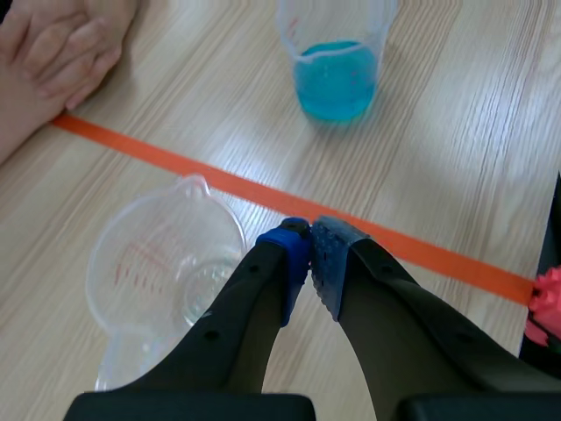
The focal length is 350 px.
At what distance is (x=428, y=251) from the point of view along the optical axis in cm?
25.7

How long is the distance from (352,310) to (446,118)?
0.271 metres

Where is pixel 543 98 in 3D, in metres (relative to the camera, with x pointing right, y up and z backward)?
(0.229, 0.105, -0.300)

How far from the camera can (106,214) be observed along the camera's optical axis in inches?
12.70

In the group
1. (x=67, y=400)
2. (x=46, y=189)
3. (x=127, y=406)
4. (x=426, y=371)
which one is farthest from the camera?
(x=46, y=189)

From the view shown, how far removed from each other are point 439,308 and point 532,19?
411 millimetres

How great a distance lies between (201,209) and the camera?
0.219 meters

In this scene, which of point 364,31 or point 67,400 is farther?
point 364,31

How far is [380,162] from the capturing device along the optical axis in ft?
0.978

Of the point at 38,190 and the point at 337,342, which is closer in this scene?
the point at 337,342

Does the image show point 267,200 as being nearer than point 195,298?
No

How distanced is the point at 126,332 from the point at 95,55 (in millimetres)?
304

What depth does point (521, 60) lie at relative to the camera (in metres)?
0.323

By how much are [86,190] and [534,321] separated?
39.1cm

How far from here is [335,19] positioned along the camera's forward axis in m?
0.312

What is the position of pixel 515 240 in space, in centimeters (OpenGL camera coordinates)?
(17.0, -1.7, -25.0)

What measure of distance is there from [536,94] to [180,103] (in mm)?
345

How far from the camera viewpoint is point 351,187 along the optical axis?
0.292 metres

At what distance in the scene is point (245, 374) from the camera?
68 mm

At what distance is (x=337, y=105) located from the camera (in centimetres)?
30.3

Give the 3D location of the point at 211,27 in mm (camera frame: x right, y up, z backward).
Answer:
(-88, 235, -423)

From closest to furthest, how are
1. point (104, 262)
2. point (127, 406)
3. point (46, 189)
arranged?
point (127, 406) → point (104, 262) → point (46, 189)

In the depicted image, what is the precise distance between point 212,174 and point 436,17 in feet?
0.964
